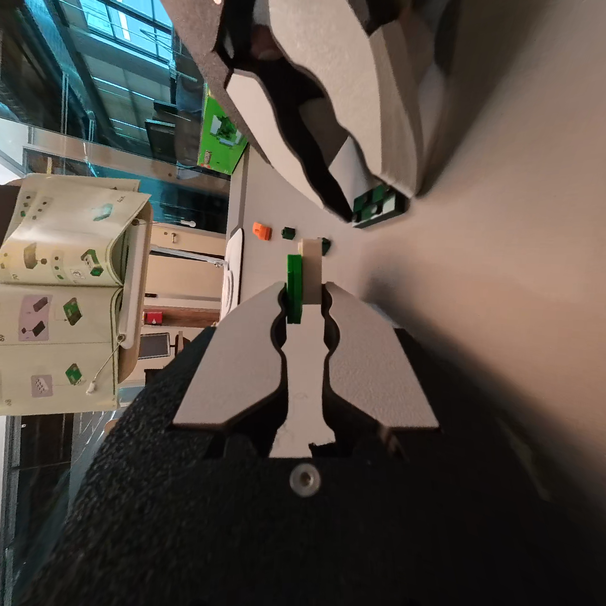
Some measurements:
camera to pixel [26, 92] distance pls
approximately 3.442 meters
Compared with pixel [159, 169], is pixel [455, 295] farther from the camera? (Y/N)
N
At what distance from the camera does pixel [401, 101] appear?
approximately 0.086 meters
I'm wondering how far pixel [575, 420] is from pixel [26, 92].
approximately 5.850 meters
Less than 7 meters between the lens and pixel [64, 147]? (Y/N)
Y
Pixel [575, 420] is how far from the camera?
approximately 0.064 meters
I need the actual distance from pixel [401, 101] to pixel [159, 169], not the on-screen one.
approximately 4.175 meters
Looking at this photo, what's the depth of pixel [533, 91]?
approximately 0.077 meters
